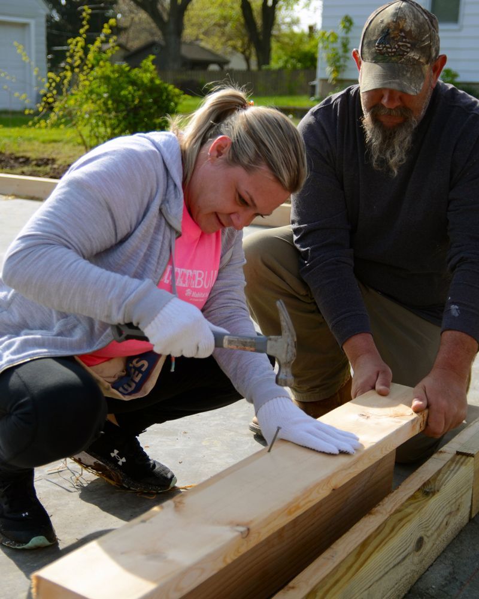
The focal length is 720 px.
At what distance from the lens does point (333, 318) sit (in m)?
2.75

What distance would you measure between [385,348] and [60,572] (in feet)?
6.80

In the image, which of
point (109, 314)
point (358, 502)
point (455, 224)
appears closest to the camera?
point (109, 314)

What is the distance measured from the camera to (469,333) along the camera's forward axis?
8.24 feet

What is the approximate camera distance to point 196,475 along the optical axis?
8.86 ft

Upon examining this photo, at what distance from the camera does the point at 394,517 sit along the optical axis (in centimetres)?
204

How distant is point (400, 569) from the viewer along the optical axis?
80.0 inches

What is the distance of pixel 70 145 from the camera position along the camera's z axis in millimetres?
11680

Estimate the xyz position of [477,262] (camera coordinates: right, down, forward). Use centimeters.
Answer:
(86, -13, 261)

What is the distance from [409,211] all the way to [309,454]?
4.37 ft

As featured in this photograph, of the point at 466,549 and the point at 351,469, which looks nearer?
the point at 351,469

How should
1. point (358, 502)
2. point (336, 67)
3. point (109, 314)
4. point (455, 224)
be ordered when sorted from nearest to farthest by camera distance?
point (109, 314) → point (358, 502) → point (455, 224) → point (336, 67)

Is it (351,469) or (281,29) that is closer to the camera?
(351,469)

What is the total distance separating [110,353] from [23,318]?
285 mm

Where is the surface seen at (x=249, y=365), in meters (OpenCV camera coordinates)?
(0.03, 0.21, 2.32)

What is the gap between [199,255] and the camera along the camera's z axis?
7.72ft

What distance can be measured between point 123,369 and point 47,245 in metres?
0.60

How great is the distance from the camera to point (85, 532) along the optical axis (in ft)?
7.52

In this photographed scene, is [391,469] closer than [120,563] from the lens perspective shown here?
No

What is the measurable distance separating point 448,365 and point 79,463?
134 cm

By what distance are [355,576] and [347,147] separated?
1.78 meters

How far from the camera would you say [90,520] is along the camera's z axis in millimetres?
2375

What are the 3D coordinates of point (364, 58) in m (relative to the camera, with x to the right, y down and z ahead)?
(0.49, -0.95, 2.85)
